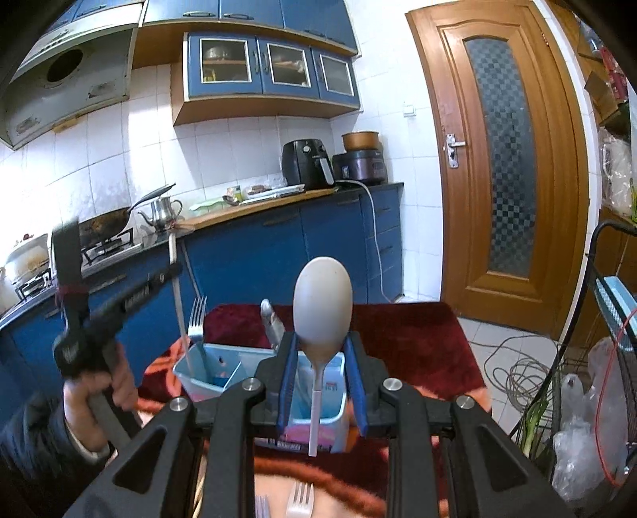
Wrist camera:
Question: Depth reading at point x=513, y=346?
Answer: 95.5cm.

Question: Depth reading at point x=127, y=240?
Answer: 73.9cm.

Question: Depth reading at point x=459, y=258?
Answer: 117.5cm.

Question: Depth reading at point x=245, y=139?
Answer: 117.4cm.

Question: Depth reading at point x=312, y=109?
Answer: 123.0cm.

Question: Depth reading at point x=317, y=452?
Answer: 22.5cm.

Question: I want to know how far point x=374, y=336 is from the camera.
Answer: 40.8cm, roughly.

